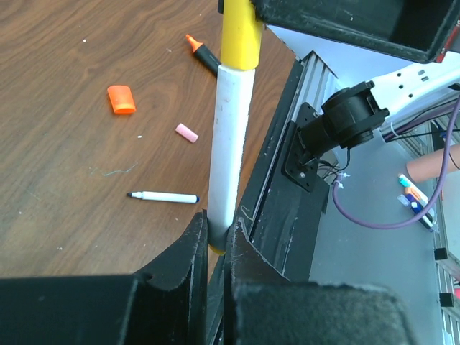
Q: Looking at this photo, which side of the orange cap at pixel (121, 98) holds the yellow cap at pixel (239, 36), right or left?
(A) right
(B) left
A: (A) right
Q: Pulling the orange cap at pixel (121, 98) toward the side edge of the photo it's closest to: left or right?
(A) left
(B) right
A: (A) left
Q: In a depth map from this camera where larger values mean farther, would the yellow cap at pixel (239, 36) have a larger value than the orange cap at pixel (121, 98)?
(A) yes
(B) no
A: (B) no
